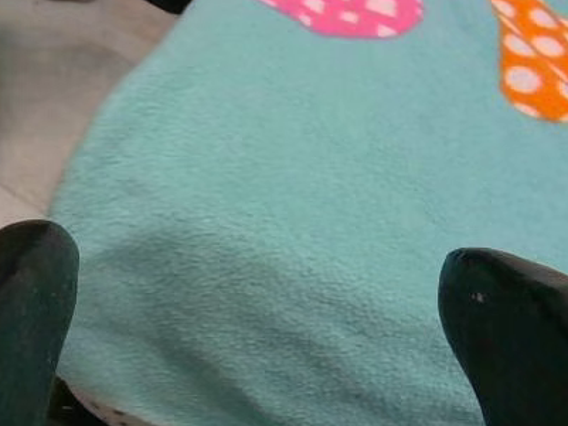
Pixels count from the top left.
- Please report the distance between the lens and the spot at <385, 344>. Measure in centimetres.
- 20.5 centimetres
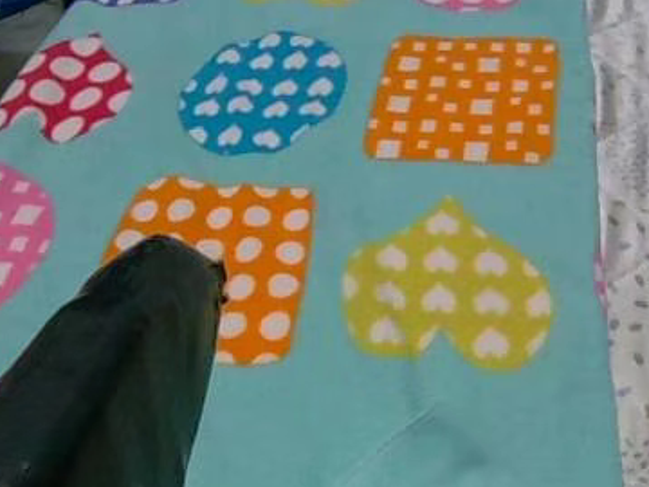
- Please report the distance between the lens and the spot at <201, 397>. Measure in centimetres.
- 9.9 centimetres
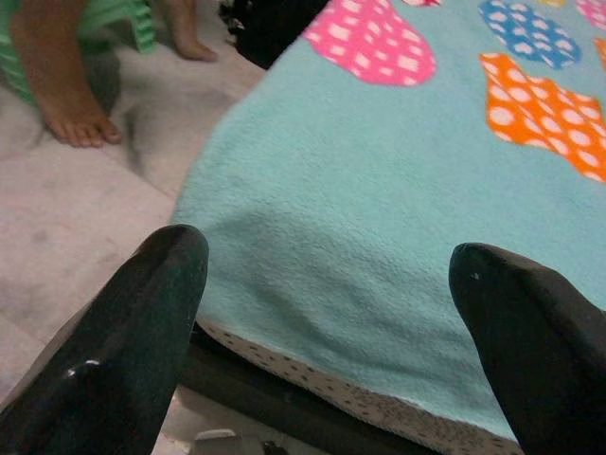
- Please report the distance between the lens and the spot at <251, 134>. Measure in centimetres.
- 22.4 centimetres
